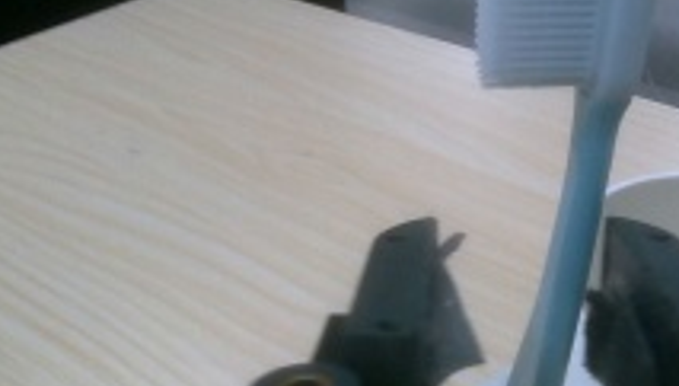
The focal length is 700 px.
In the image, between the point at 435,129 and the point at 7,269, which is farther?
the point at 435,129

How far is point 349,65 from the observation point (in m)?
0.454

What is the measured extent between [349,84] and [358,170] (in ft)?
0.309

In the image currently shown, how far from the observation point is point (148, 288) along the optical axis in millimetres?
300

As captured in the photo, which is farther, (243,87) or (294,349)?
(243,87)

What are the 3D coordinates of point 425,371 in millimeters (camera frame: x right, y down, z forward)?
(9, 19, 73)

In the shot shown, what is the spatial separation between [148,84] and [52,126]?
61 mm

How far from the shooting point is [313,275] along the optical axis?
0.294m

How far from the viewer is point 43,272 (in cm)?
31.5

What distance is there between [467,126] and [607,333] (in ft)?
0.997

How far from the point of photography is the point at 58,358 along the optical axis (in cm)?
27.4

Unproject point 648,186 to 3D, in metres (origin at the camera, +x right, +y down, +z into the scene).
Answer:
(0.076, -0.002, 0.162)

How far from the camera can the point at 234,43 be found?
49.4 cm

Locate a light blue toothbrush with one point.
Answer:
(569, 215)

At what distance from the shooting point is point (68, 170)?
1.248 ft

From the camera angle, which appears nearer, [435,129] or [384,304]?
[384,304]

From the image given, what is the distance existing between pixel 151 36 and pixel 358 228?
26.9 cm

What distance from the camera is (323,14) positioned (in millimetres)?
527
